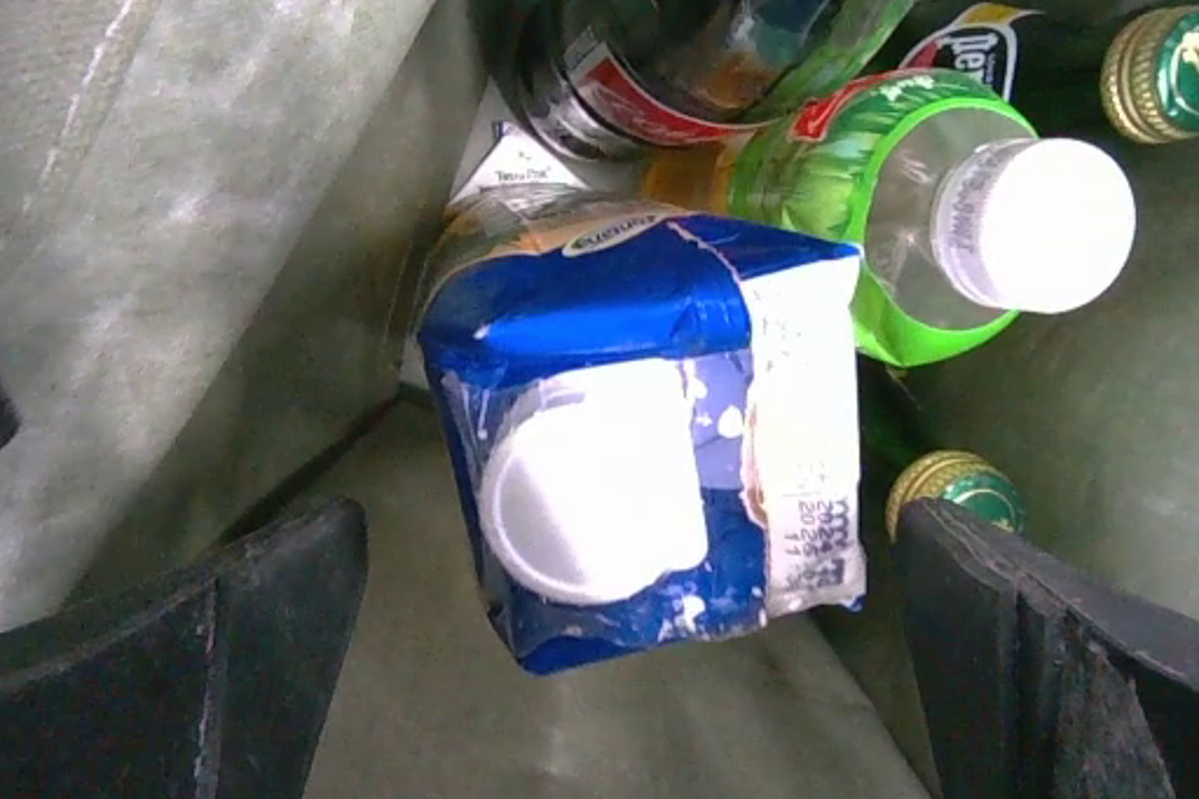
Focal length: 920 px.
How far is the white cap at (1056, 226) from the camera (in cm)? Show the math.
True size ≈ 3.3 cm
Endpoints: (935, 226), (1134, 226)
Apparent size = 1134 - 935 = 199 px
Distance from the camera = focal length × true size / apparent size = 920 × 3.3 / 199 = 15.3 cm
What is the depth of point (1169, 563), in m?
0.177
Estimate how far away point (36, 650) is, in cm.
8.1
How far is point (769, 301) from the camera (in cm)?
13.3
